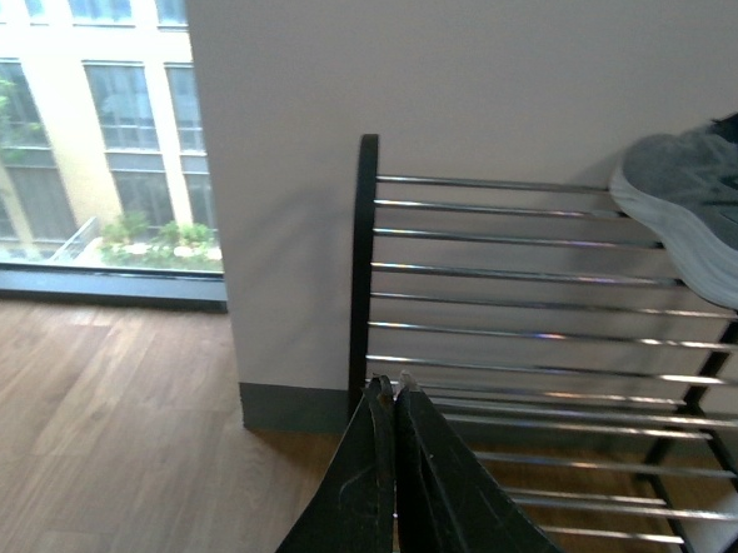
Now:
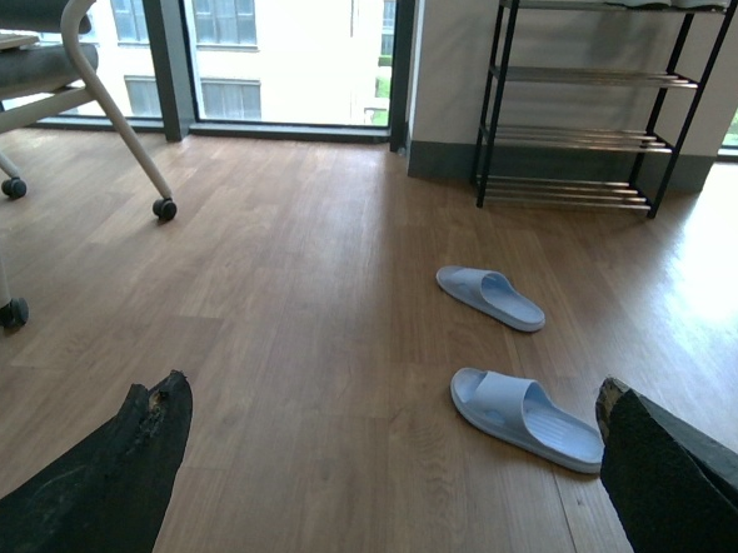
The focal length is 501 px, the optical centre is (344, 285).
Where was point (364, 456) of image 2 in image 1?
hidden
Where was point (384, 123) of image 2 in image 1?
hidden
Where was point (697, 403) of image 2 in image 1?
hidden
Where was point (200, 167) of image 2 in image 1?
hidden
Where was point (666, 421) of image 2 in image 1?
on the gripper
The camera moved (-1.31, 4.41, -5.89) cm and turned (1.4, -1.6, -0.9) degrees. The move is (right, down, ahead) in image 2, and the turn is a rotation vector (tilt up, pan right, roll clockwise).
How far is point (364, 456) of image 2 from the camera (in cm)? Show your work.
Match in image 1: hidden, so can't triangulate
Depth by eye ≈ 68.3 cm
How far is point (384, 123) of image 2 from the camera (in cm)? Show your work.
Match in image 1: hidden, so can't triangulate
Depth by eye ≈ 207.6 cm
